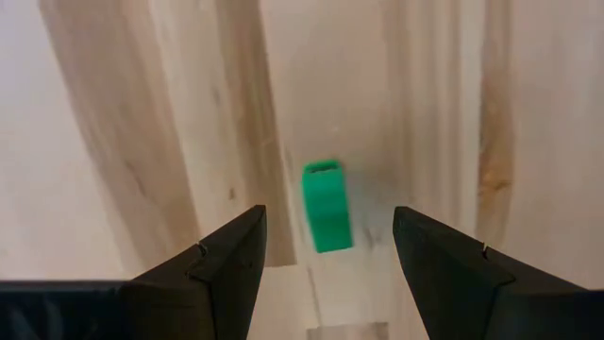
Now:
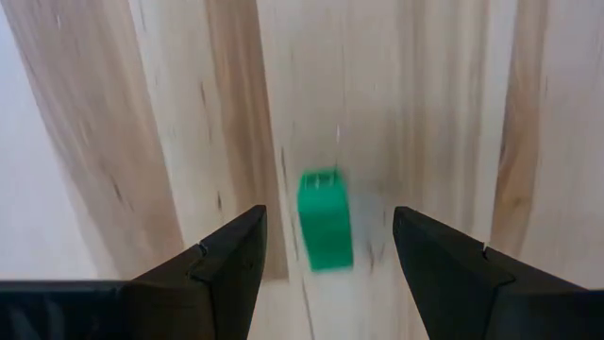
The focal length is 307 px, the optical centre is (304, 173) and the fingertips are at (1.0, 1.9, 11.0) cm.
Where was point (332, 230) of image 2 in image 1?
[333, 216]
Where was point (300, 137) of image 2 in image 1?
[303, 134]
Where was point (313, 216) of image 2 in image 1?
[316, 204]
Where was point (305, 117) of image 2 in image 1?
[306, 116]
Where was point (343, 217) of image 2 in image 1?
[343, 205]
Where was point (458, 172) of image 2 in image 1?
[443, 159]
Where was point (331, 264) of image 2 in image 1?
[333, 247]
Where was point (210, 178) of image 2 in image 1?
[224, 172]
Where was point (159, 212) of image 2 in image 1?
[178, 204]
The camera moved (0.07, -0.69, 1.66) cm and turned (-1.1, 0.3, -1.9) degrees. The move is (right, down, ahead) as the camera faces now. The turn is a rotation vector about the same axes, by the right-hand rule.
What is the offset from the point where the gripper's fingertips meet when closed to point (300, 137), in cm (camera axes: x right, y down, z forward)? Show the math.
Match in image 1: (303, 134)
Lens distortion: small
Without the rotation = (303, 134) rotated by (1.1, -0.3, 1.9) degrees = (303, 128)
Shift in y = 128 - 137 = -9 px, too small to triangulate
Depth by eye ≈ 12.5 cm
Right of the camera = (x - centre x) × depth / focal length = (300 - 304) × 12.5 / 307 = -0.2 cm
Down from the camera = (y - centre y) × depth / focal length = (137 - 173) × 12.5 / 307 = -1.5 cm
From the fingertips = (right, down, depth) - fingertips = (-0.2, -1.5, 12.5) - (1.0, 1.9, 11.0) = (-1.2, -3.4, 1.5) cm
Is that point where the fingertips would close? no
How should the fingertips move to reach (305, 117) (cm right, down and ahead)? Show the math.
Match in image 1: (306, 116)
Lens distortion: small
Without the rotation = (306, 116) rotated by (1.1, -0.3, 1.9) degrees = (306, 110)
Shift in y = 110 - 117 = -7 px, too small to triangulate
Depth by eye ≈ 12.2 cm
Right of the camera = (x - centre x) × depth / focal length = (305 - 304) × 12.2 / 307 = 0.0 cm
Down from the camera = (y - centre y) × depth / focal length = (117 - 173) × 12.2 / 307 = -2.2 cm
From the fingertips = (right, down, depth) - fingertips = (0.0, -2.2, 12.2) - (1.0, 1.9, 11.0) = (-1.0, -4.1, 1.2) cm
Is that point where the fingertips would close? no
